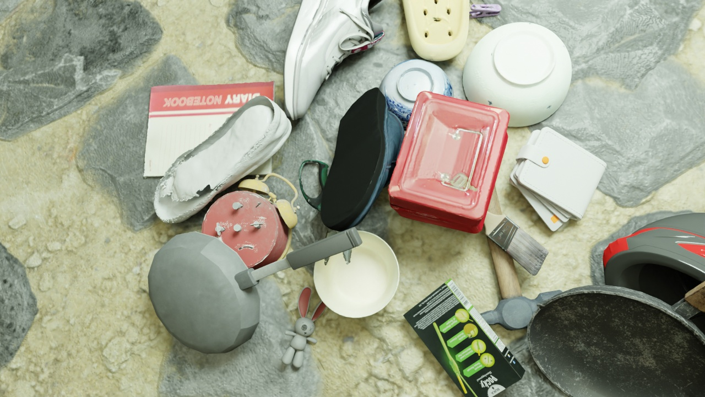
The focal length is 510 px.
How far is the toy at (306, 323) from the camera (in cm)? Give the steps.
Opposite edges: (311, 289), (282, 362)
Real size across the line of sight ≈ 11.0 cm
Size in the image = √((311 - 282)² + (362 - 289)²) = 79 px
Distance from the camera = focal length · real size / size in the image = 510 · 11.0 / 79 = 71.0 cm
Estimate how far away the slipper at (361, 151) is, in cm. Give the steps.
Opposite edges: (380, 90), (333, 230)
Real size across the line of sight ≈ 19.6 cm
Size in the image = √((380 - 333)² + (230 - 90)²) = 148 px
Distance from the camera = focal length · real size / size in the image = 510 · 19.6 / 148 = 67.5 cm
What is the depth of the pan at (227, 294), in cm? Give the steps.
Opposite edges: (158, 251), (358, 245)
Real size across the line of sight ≈ 25.6 cm
Size in the image = √((358 - 158)² + (251 - 245)²) = 200 px
Distance from the camera = focal length · real size / size in the image = 510 · 25.6 / 200 = 65.3 cm
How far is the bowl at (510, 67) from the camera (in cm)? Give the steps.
Opposite edges: (462, 74), (571, 74)
Real size across the line of sight ≈ 15.5 cm
Size in the image = 571 - 462 = 109 px
Distance from the camera = focal length · real size / size in the image = 510 · 15.5 / 109 = 72.5 cm
